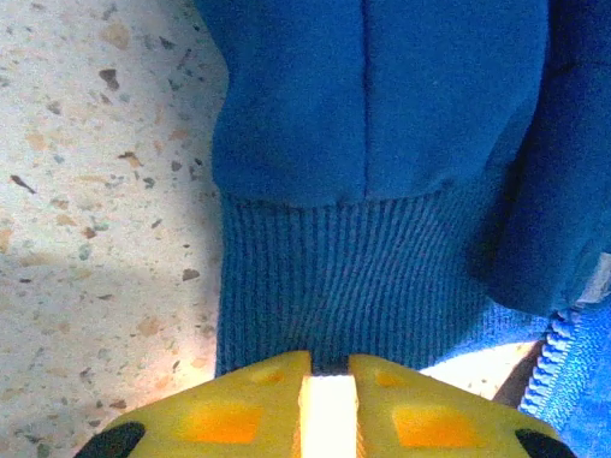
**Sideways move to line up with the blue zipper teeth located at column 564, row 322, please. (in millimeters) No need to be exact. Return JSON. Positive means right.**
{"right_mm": 51}

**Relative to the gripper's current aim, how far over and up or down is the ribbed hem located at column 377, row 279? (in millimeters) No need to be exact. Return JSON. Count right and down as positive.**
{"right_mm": 9, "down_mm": -22}

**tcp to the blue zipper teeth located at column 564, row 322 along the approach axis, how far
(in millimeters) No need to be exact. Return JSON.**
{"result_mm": 12}

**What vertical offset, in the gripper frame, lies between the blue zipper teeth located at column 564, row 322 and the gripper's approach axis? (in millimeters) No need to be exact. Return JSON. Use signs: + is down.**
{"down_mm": -5}

